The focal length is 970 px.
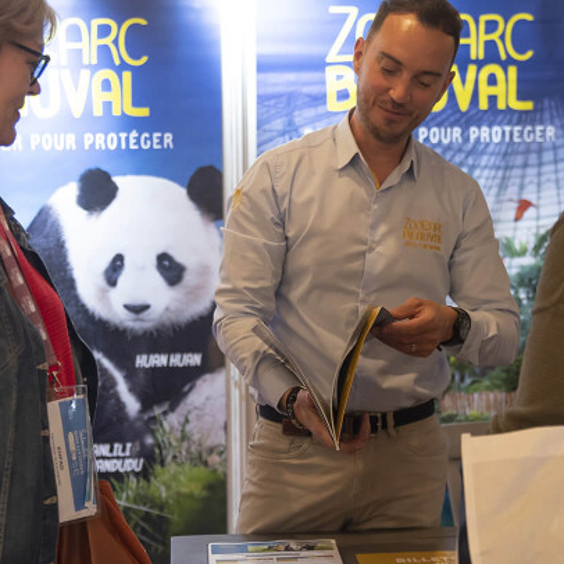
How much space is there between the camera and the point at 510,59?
3.75 metres

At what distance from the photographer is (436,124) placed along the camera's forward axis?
374cm

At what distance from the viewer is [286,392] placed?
220 centimetres

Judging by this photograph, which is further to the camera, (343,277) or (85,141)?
(85,141)

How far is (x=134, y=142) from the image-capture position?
370 centimetres

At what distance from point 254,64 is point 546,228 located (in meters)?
1.29

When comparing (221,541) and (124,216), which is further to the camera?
(124,216)

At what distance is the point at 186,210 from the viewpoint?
3699mm

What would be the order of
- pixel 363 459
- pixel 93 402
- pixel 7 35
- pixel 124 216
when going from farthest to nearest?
pixel 124 216, pixel 363 459, pixel 93 402, pixel 7 35

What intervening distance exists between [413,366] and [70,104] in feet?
6.31

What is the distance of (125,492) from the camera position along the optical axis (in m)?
3.71

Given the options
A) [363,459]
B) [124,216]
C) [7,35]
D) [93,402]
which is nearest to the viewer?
[7,35]

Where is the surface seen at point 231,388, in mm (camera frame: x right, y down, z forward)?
(-193, 404, 3722)

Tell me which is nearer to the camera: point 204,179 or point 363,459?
point 363,459

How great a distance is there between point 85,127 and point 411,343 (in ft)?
6.47

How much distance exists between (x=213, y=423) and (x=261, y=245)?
1482 millimetres

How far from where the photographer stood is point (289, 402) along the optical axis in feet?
7.14

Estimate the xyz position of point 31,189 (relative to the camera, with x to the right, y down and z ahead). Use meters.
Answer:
(-0.94, -0.35, 3.67)

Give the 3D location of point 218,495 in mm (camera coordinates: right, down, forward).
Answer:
(-241, 815, 3745)

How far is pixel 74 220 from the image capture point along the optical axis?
367cm

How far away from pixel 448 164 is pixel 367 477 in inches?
34.1

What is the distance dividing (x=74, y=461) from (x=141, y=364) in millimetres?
2131

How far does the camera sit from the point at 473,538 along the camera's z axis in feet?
3.85
